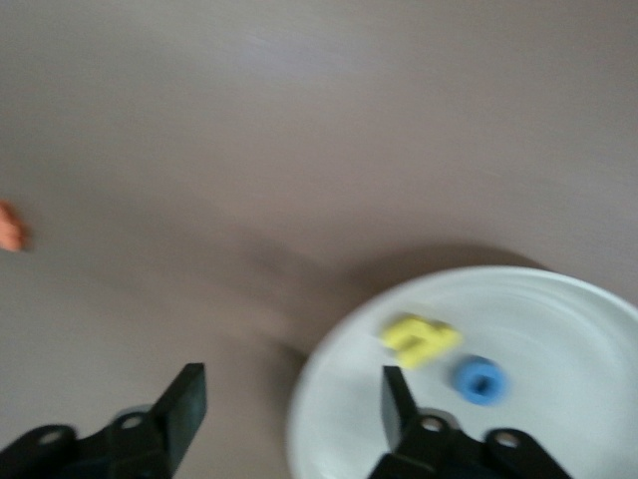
Q: Taking 100 millimetres as the threshold, is the beige plate at pixel x=558, y=330 beyond it from the camera? True or false?
A: True.
Q: Give the 3D distance separating the beige plate at pixel x=558, y=330 and the spot at x=391, y=264. Measure in millimeters.
A: It's about 91 millimetres.
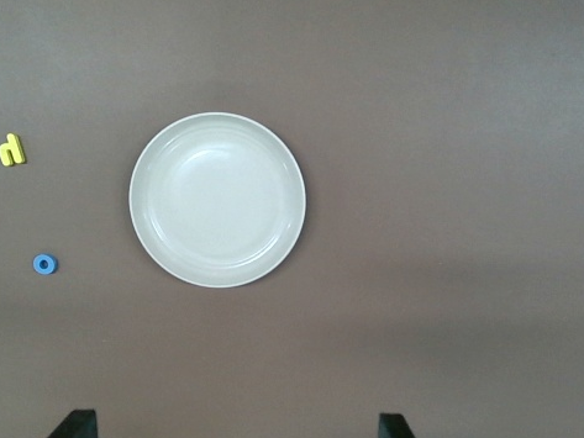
Q: Taking 1000 millimetres as the threshold, is the spot at x=333, y=370 beyond it from the camera? True or false?
A: False.
Q: Give the 3D distance separating the beige plate at pixel x=216, y=201 and the spot at x=298, y=154. Measure in millimeters.
A: It's about 109 millimetres.
